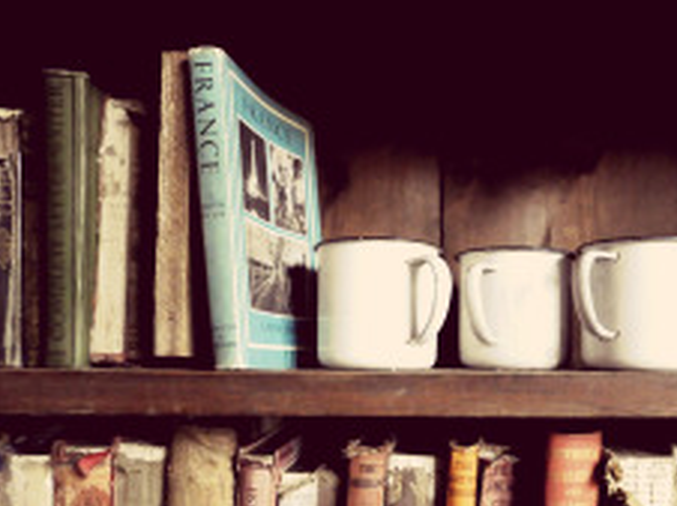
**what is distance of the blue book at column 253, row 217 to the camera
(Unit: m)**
0.634 metres

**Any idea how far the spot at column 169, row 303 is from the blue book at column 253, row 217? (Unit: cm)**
8.0 centimetres

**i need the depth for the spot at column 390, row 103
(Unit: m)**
0.788 metres

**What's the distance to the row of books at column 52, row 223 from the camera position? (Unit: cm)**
62.1 centimetres

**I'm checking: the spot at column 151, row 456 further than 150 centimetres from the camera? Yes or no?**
no

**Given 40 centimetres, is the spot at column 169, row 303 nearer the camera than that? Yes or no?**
no

